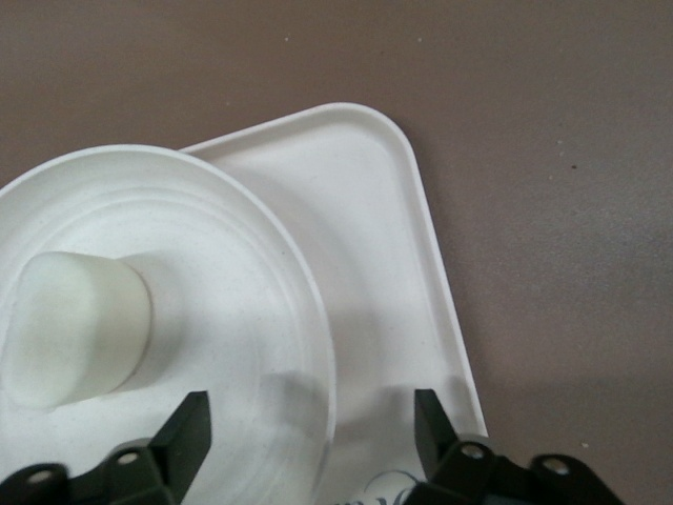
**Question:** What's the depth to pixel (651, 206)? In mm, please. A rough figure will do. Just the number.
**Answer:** 159

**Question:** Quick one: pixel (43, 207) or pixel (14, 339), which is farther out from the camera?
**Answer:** pixel (43, 207)

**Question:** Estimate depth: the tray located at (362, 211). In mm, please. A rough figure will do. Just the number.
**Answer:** 176

